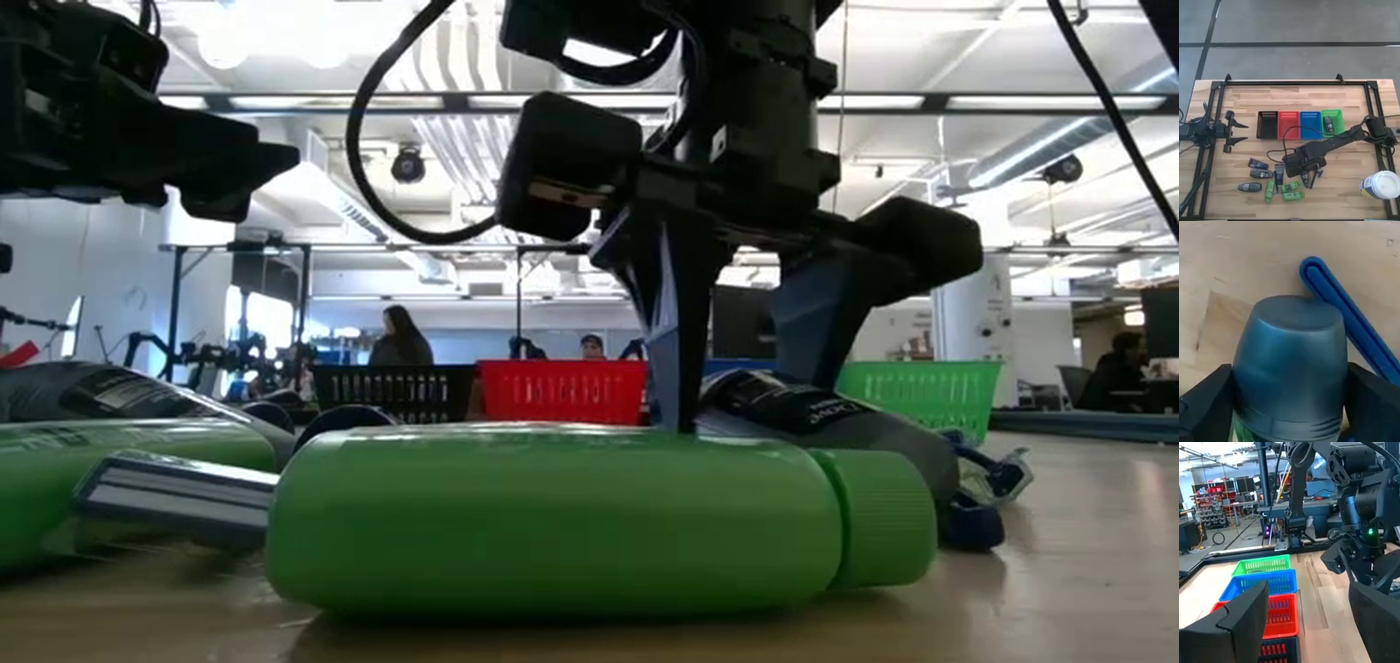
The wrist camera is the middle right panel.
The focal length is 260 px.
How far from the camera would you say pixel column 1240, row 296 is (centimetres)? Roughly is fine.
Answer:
11 cm
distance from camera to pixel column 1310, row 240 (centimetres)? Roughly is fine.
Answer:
10 cm
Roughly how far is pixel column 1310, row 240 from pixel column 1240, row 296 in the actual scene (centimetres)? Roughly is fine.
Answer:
4 cm
